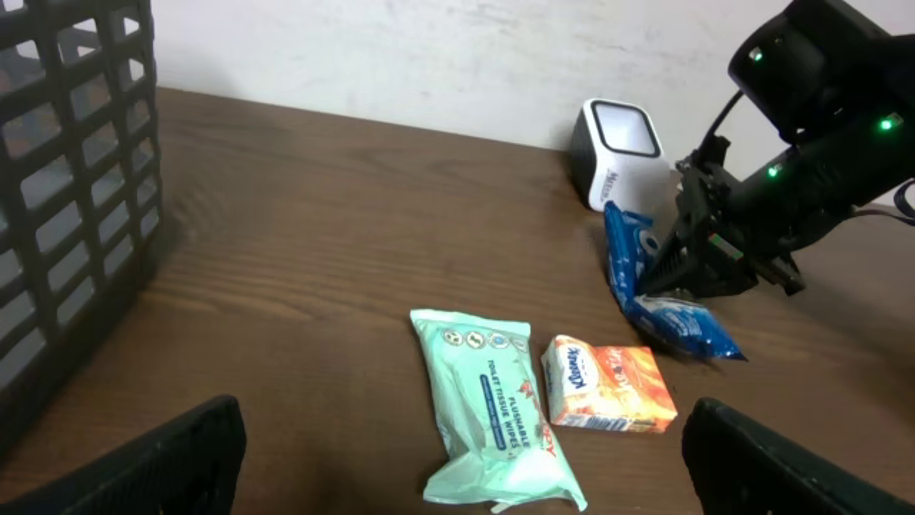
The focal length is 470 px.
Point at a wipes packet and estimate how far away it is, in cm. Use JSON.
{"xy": [506, 467], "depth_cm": 23.0}
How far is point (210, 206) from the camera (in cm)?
38.6
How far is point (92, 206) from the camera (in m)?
0.225
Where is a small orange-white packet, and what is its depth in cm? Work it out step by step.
Position in the image: (608, 394)
Opposite edges: (547, 378), (667, 392)
Apparent span = sqrt((667 - 547)^2 + (392 - 378)^2) = 121 px
Real span: about 7.4 cm
Distance from the camera = focal length * real span / apparent span = 470 * 7.4 / 121 = 28.7 cm
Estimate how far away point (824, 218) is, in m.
0.290
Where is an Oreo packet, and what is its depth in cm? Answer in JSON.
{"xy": [678, 322], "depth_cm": 33.9}
